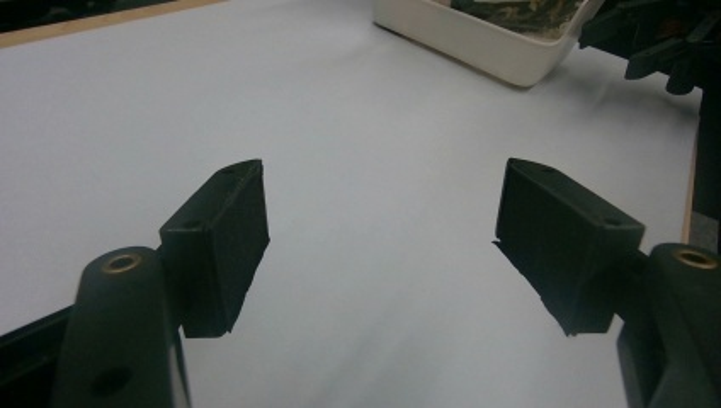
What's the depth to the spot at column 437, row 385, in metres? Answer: Depth: 0.166 meters.
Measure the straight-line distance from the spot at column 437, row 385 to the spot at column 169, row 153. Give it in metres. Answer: My estimate is 0.214 meters.
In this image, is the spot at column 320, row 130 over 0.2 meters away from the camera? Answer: yep
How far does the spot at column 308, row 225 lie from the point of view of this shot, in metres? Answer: Around 0.218 meters.
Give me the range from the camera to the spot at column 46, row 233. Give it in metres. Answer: Estimated at 0.191 meters.
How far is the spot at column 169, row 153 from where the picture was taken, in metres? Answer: Around 0.245 meters.
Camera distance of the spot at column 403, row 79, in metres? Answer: I'd estimate 0.368 meters.
